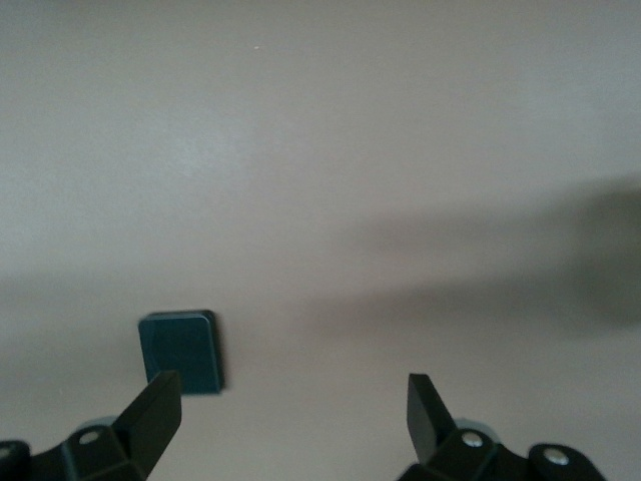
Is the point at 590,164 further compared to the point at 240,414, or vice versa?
the point at 240,414

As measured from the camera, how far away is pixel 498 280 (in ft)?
1.152

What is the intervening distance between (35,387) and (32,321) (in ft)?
0.240

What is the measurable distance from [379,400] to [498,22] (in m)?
0.354

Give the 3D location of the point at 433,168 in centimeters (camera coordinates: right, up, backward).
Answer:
(9.7, 6.4, -34.0)

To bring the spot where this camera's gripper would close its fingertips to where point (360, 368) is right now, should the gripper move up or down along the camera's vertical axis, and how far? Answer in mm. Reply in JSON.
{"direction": "down", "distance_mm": 62}

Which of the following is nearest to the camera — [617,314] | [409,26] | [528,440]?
[409,26]

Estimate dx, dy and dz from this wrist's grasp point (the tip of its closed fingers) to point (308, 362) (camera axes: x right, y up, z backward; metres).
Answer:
(-0.003, -0.057, -0.214)

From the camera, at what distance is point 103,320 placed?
0.386m

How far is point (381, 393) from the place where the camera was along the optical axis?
377 mm

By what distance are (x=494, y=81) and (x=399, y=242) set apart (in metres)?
0.158

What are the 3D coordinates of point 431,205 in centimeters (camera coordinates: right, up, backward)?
(9.6, 3.2, -34.5)

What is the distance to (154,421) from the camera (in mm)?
127

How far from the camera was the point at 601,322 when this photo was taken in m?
0.351

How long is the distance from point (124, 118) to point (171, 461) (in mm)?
350

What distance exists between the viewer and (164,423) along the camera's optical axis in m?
0.135

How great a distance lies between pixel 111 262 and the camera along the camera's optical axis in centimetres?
37.5

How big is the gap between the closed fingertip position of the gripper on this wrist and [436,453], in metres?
0.075

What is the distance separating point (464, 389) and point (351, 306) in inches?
5.37

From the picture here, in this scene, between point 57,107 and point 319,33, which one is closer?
point 319,33

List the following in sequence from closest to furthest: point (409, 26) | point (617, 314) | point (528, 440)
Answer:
point (409, 26), point (617, 314), point (528, 440)

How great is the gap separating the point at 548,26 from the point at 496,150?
0.347ft

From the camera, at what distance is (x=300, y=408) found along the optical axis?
0.386 meters

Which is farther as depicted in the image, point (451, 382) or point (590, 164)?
point (451, 382)

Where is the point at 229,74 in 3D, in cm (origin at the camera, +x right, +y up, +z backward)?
(-8.2, 14.7, -34.0)

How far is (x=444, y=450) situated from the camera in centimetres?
10.1

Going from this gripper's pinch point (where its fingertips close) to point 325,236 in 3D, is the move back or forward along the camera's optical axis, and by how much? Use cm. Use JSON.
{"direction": "forward", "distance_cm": 19.3}
